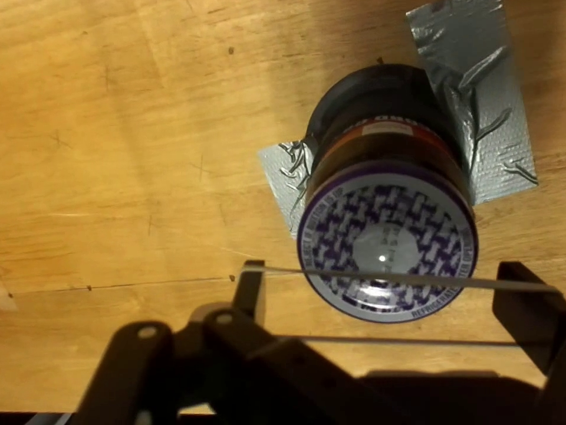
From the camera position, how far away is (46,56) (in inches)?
11.94

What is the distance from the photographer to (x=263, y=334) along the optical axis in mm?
108

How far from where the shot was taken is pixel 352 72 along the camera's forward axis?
26.2cm

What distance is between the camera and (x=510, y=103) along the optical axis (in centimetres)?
24.9

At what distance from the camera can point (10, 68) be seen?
0.313 m

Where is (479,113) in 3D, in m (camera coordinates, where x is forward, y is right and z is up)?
(0.254, 0.117, 0.059)

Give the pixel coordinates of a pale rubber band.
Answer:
(487, 284)

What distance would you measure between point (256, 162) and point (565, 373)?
0.782ft

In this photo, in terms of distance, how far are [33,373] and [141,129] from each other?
306mm

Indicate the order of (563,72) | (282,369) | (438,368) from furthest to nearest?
(438,368) → (563,72) → (282,369)

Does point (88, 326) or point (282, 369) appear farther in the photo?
point (88, 326)

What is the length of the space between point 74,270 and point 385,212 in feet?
1.042

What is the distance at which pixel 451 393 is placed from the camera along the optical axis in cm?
8.9

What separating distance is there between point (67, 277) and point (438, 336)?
0.315 metres

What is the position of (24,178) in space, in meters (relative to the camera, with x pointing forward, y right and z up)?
(0.351, -0.204, 0.027)

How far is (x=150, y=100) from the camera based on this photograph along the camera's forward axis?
29.9 cm

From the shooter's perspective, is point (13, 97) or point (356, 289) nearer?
point (356, 289)

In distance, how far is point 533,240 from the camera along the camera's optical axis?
0.280 meters
